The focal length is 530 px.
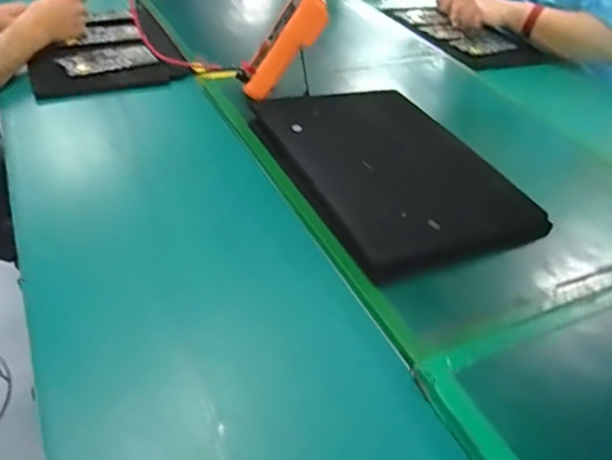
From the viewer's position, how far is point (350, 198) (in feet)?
1.945

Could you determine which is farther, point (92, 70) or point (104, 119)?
point (92, 70)

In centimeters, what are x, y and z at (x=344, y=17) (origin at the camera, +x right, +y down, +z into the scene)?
(9.4, -52.1, 130.6)

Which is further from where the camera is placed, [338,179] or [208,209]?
[208,209]

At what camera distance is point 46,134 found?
71.7cm

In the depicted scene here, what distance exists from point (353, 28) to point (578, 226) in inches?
27.73

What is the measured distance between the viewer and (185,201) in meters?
0.733

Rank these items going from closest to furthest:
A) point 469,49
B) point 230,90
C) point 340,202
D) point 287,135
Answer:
point 340,202
point 287,135
point 230,90
point 469,49

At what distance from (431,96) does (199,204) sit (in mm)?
836

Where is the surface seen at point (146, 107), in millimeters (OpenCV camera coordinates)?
(-232, -178, 775)

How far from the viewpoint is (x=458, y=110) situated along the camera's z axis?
1.338 m

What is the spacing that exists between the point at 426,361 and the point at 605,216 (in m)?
0.834

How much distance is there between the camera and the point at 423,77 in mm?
1346

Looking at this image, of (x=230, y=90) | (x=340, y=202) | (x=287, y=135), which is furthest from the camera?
(x=230, y=90)

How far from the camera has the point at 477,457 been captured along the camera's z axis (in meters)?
0.412

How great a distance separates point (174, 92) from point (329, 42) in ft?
2.014

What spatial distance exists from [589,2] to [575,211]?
0.435 m

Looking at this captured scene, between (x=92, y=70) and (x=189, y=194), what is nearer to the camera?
(x=189, y=194)

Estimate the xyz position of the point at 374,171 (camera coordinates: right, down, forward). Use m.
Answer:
(0.083, -0.070, 0.639)

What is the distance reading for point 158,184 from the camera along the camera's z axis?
73.2cm

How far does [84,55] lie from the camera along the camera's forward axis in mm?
857

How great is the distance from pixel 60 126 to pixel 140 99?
0.121 metres

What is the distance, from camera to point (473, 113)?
4.356 feet
